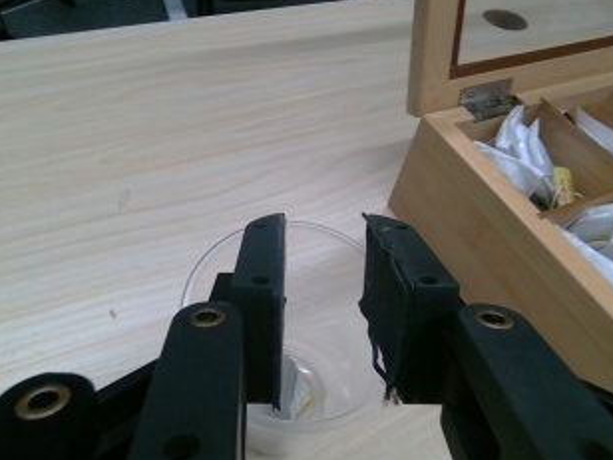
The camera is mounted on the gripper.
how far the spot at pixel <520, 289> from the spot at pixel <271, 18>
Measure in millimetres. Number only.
364
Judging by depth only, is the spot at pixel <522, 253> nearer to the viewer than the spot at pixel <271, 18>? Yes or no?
yes
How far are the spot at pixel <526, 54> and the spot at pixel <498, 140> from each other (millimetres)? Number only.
61
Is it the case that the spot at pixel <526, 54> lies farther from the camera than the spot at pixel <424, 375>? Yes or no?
yes
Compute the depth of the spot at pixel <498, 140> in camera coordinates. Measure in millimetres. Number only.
236
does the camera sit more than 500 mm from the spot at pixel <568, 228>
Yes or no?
no
